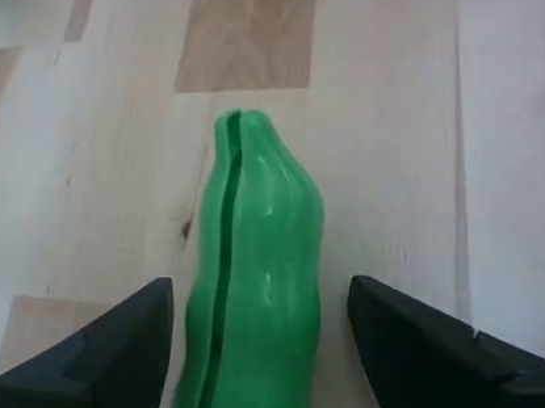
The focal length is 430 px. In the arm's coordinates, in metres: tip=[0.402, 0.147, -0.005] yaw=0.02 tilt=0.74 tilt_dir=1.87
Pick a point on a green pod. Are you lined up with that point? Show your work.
Green pod: at (252, 265)
Where the gripper would land if lowered straight down: (265, 293)
Offset right in the picture ≈ 0.000 m
Offset up in the picture ≈ 0.003 m
Picture right, in the arm's axes = (cos(yaw), sin(yaw)) = (cos(0.02), sin(0.02)) = (1.000, 0.020)
Picture up, in the arm's axes = (-sin(yaw), cos(yaw)) = (-0.020, 1.000)
Move = offset right · picture right + offset up · picture up = 0.000 · (1.000, 0.020) + 0.003 · (-0.020, 1.000) = (0.000, 0.003) m
Target = tip + move = (0.402, 0.147) + (0.000, 0.003) = (0.402, 0.150) m
Length of the move = √(0.000² + 0.003²) = 0.003 m
Lined up (within 0.02 m)? 0.003 < 0.02, so yes
